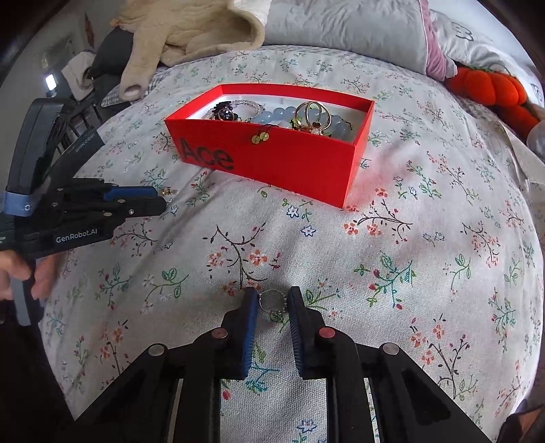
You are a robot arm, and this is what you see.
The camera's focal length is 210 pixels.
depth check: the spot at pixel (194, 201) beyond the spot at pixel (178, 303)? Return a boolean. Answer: True
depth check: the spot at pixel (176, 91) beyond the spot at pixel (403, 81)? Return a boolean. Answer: True
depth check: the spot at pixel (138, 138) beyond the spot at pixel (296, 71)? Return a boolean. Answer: False
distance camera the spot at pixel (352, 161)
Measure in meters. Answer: Approximately 0.113m.
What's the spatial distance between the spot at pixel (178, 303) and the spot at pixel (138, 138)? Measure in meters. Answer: Approximately 0.287m.
